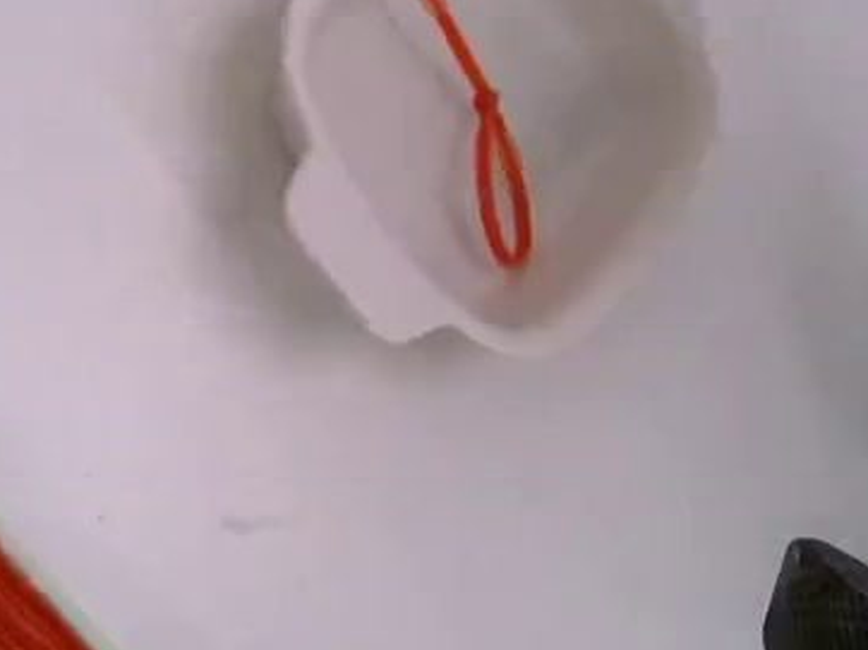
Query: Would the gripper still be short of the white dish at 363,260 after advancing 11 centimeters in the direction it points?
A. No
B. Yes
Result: B.
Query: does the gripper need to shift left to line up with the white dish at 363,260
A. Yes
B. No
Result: B.
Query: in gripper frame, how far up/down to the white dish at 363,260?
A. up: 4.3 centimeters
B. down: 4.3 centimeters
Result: B.
